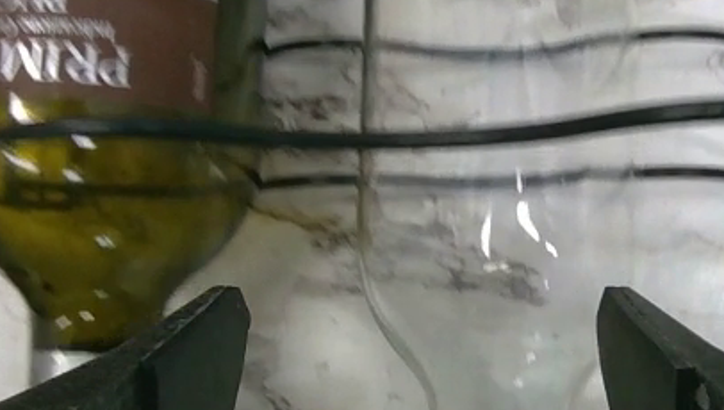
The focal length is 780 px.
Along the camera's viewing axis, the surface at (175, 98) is 17 cm out.
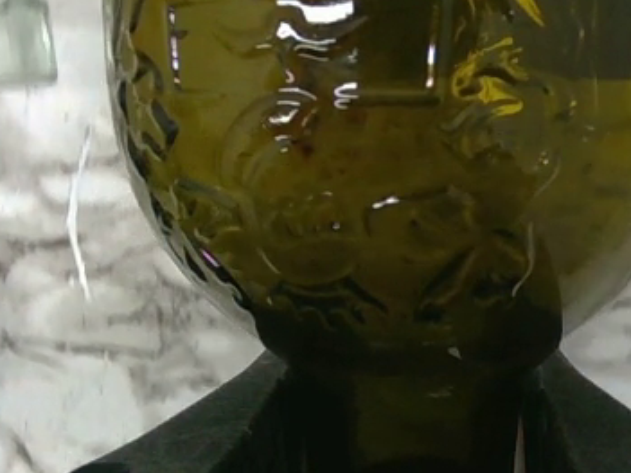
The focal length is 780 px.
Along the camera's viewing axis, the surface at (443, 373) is 10 cm out.
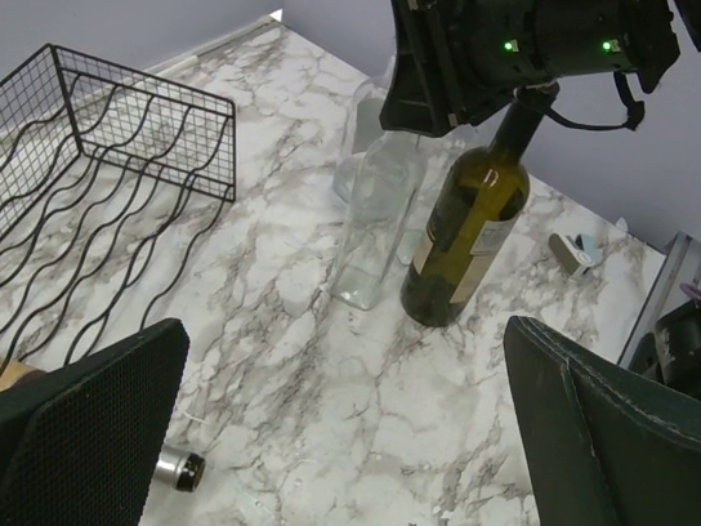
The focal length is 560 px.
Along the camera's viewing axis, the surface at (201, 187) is 68 cm out.
